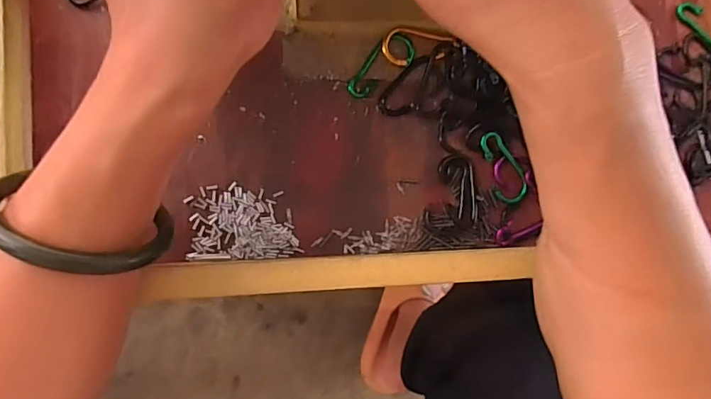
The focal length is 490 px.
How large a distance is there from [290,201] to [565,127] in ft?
0.494

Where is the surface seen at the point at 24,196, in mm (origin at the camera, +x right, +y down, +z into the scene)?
(-124, -1, 183)

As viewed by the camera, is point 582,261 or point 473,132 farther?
point 473,132

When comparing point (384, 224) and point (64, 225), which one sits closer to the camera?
point (64, 225)

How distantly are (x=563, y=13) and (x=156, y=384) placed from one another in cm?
76.4

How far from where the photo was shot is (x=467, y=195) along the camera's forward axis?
286mm

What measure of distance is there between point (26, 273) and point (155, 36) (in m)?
0.097

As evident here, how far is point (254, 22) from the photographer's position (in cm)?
20.0

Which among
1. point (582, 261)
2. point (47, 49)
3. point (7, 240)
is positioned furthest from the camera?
point (47, 49)

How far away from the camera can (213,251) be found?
0.268 meters

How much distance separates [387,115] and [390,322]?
1.678 ft

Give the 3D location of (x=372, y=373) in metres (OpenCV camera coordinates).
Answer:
(0.025, 0.259, 0.734)

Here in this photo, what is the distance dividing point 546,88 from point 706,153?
210mm

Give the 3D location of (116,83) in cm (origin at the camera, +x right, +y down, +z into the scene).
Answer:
(-8.9, -4.3, 18.3)

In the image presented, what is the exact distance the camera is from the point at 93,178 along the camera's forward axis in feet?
0.579

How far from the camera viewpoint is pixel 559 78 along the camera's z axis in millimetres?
170

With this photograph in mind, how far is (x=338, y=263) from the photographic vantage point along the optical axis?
25.2 cm

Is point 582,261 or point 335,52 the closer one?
point 582,261

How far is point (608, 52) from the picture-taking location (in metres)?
0.169

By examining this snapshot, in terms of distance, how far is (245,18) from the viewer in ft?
0.642

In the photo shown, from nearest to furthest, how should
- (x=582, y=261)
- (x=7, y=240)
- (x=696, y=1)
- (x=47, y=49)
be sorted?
(x=7, y=240) < (x=582, y=261) < (x=47, y=49) < (x=696, y=1)

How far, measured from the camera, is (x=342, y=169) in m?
0.281

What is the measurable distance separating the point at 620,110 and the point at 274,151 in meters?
0.172
